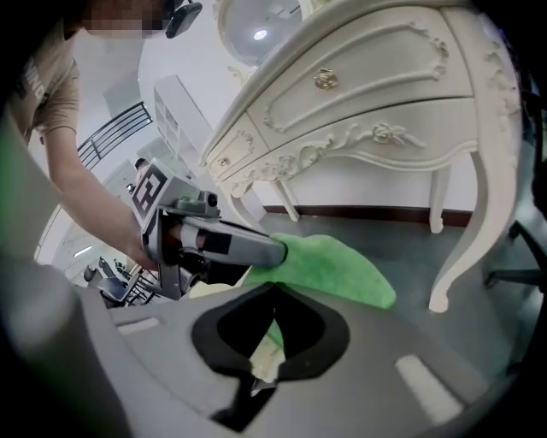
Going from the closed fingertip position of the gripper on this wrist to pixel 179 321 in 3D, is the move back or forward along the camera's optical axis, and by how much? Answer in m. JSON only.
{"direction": "back", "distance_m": 0.066}

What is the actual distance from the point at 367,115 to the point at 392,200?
65.2 cm

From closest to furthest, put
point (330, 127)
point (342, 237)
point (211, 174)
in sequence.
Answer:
1. point (330, 127)
2. point (211, 174)
3. point (342, 237)

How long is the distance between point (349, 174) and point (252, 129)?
587 millimetres

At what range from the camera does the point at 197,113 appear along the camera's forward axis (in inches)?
38.69

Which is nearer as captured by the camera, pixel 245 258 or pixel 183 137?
pixel 245 258

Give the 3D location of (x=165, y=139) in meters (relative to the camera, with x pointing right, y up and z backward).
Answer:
(-1.654, 1.175, -1.440)

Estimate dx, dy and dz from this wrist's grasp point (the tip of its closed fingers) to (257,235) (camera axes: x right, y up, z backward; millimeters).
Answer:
(-10, 34, -22)

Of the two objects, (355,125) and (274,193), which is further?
(274,193)

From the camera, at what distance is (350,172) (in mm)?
627

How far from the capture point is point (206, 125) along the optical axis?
3.463 ft

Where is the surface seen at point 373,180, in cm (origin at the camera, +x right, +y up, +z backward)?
(51.9, 19.0, -56.9)

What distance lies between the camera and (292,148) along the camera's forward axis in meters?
0.271

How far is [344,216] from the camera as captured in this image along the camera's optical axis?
82.6 centimetres

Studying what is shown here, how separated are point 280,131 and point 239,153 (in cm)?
18.1

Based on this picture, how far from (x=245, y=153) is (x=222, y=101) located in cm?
84.1

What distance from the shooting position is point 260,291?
0.297 feet

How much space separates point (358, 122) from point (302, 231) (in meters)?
0.881

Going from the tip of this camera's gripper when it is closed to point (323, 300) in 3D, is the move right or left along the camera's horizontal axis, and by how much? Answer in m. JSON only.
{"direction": "right", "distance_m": 0.037}

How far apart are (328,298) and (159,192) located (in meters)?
0.169

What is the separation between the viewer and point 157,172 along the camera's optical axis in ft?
0.358

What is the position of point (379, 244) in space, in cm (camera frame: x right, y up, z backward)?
(55.4, -14.3, -56.6)

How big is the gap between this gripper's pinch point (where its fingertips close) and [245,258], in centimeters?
2.7

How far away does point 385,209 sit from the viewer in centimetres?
59.2

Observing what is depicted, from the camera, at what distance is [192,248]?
0.392 ft

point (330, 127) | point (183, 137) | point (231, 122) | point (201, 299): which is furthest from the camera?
point (183, 137)

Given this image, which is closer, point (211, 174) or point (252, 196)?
point (211, 174)
